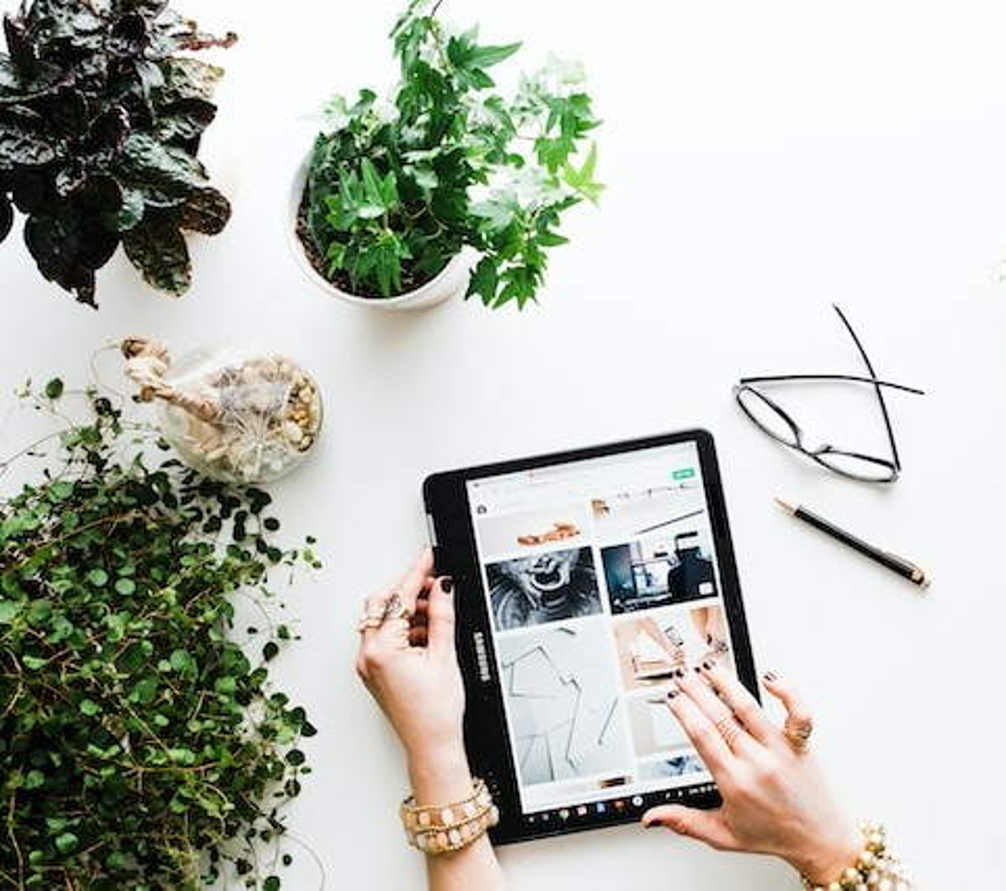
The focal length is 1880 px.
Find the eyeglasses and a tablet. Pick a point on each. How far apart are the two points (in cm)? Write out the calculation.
Eyeglasses: pixel (796, 432), depth: about 138.0 cm
Tablet: pixel (587, 622), depth: about 138.1 cm
Offset across the image: about 20.7 cm
Depth offset = 138.1 - 138.0 = 0.1 cm
Straight-line distance = sqrt(offset across the image^2 + depth offset^2) = sqrt(20.7^2 + 0.1^2) = 20.7 cm
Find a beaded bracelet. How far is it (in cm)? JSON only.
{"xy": [449, 821], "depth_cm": 134.9}
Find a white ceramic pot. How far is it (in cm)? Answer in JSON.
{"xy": [403, 301], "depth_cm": 132.4}
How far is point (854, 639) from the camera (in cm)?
138.3
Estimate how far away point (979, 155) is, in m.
1.386
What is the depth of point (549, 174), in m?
1.219
